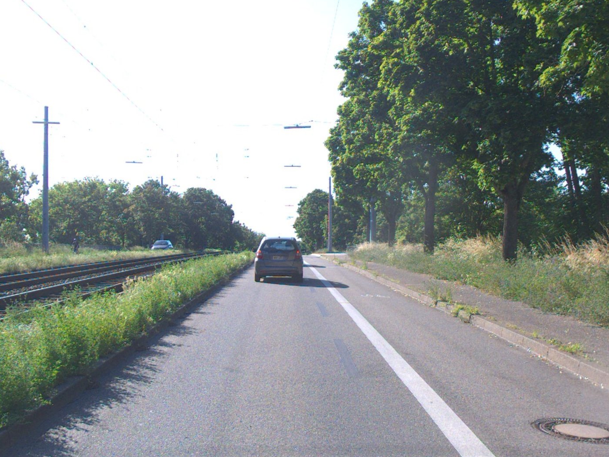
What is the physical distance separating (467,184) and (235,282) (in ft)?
75.4

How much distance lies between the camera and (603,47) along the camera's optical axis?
993 centimetres

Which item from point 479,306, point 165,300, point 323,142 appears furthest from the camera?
point 323,142

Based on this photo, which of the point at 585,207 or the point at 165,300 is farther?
the point at 585,207

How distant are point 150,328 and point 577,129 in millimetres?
13133

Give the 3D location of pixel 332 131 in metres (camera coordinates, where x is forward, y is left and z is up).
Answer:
(45.76, -1.79, 6.00)

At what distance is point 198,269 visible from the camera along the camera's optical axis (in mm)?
19849

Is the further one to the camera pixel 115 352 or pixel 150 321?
pixel 150 321

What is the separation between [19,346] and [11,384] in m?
1.37

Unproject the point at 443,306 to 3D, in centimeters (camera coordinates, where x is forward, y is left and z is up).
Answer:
(1600, -315, -169)

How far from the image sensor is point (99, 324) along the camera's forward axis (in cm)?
786

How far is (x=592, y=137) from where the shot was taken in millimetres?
16881

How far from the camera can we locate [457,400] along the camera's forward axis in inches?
265

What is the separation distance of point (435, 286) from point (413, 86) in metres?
5.40

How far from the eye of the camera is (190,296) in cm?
1535

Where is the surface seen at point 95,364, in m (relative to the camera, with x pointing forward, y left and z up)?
(7.22, 2.14, -1.32)

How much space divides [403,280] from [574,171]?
329 inches

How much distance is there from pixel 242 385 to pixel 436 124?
15.4 metres

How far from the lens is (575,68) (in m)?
11.2

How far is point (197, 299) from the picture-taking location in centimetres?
1559

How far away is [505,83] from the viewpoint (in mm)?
21515

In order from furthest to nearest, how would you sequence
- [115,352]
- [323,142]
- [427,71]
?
[323,142], [427,71], [115,352]

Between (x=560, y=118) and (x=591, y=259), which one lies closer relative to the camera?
(x=591, y=259)
